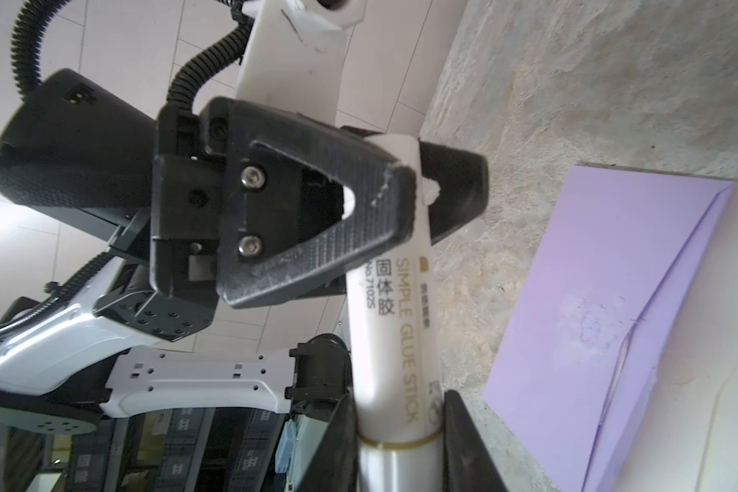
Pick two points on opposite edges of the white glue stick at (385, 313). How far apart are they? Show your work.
Real span ≈ 2.1 cm
Edges: (348, 314), (430, 312)
Span in pixels = √((430 - 348)² + (314 - 312)²) = 82 px
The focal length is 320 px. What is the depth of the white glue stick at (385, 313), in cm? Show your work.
Depth = focal length × real span / span in pixels = 320 × 2.1 / 82 = 8.2 cm
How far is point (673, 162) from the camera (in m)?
0.22
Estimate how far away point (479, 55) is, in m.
0.49
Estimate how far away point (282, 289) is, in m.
0.10
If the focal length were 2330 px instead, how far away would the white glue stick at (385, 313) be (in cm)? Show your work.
Depth = focal length × real span / span in pixels = 2330 × 2.1 / 82 = 59.7 cm
